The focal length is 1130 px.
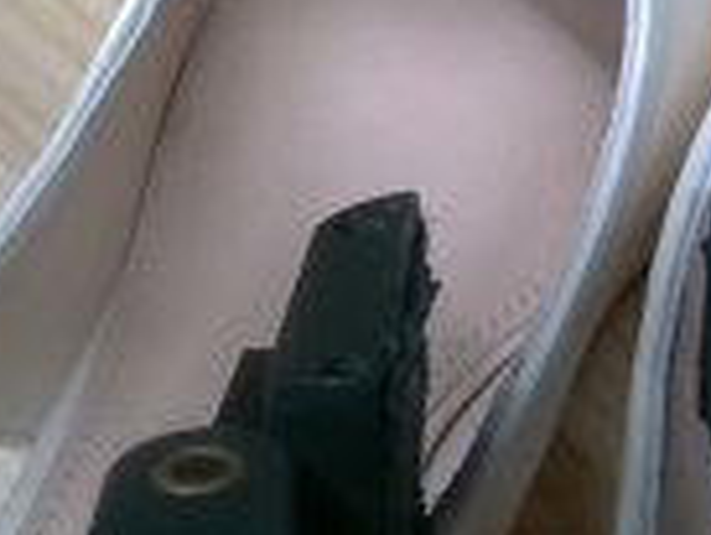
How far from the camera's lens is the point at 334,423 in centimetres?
7.5

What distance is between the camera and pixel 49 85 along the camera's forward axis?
0.19m

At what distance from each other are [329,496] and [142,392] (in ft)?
0.33

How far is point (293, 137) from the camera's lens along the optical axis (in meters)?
0.16

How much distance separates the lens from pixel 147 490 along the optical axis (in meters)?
0.07

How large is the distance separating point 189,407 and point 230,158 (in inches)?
1.46

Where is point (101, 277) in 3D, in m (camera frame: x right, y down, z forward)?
(-0.037, 0.001, 0.171)

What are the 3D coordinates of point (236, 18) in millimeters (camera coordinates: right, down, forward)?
(-17, -36, 164)

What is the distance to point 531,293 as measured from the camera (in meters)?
0.14

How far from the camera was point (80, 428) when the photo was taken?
0.17 m

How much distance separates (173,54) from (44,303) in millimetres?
40

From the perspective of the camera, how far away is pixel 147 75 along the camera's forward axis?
164mm

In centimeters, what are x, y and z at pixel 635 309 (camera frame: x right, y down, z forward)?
(3.7, 0.5, 14.4)

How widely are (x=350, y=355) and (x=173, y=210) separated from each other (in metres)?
0.10

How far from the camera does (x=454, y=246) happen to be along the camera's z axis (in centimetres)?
14.8

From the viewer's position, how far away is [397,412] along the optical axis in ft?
0.25

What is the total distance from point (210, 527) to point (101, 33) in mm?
136
